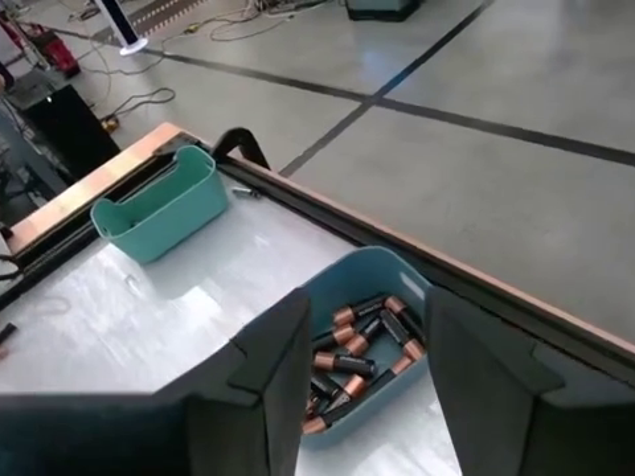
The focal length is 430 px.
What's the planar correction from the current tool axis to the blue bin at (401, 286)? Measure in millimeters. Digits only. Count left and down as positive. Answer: -49, 109
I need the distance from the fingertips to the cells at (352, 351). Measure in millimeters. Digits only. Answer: 248
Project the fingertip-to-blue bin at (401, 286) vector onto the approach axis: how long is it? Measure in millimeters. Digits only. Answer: 224
